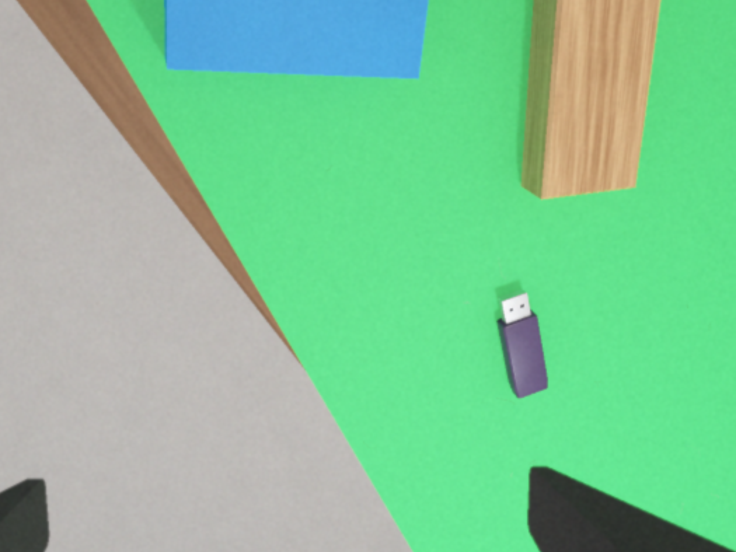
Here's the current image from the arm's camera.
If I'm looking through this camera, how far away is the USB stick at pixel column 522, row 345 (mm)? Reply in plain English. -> Its depth is about 350 millimetres.
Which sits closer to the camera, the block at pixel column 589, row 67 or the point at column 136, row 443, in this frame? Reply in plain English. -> The block at pixel column 589, row 67, I think.
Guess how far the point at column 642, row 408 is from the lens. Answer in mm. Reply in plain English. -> I'd say 397 millimetres.
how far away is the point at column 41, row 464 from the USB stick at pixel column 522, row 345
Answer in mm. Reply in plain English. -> roughly 900 millimetres
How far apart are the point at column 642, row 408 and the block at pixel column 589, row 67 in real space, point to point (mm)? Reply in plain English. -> Roughly 189 millimetres in a straight line.
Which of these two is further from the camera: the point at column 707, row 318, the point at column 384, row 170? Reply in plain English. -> Probably the point at column 707, row 318.
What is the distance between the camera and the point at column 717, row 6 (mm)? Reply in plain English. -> Roughly 317 millimetres.
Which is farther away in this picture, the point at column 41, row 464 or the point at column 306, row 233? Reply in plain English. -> The more distant is the point at column 41, row 464.
